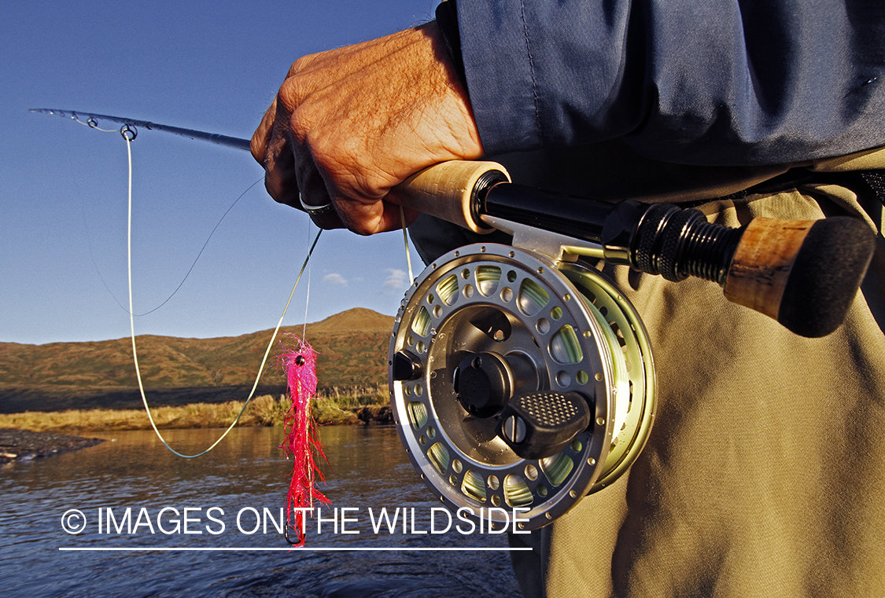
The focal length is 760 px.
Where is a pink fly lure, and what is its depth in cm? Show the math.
Pixel: (302, 438)
Edges: (300, 339), (304, 544)
Size in pixels = sqrt((304 - 300)**2 + (544 - 339)**2) = 205 px
True size ~ 10.5 cm
Distance from the camera = focal length * true size / size in pixels = 760 * 10.5 / 205 = 38.9 cm
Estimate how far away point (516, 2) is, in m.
0.151
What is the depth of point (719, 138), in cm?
15.2
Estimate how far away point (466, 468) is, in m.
0.166
